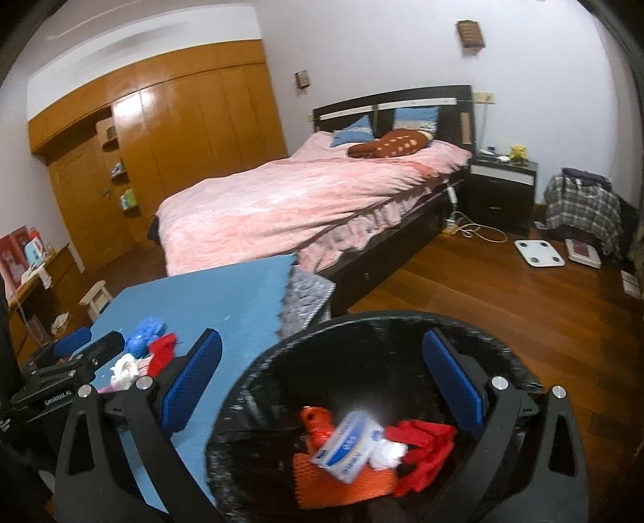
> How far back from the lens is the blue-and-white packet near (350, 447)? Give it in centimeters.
25.8
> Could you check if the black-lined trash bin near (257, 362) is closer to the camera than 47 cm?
Yes
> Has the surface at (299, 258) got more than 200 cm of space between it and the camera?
No
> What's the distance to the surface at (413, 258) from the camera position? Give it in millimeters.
1311
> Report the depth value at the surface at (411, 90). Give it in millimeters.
1623
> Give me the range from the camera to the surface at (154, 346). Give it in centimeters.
30.8
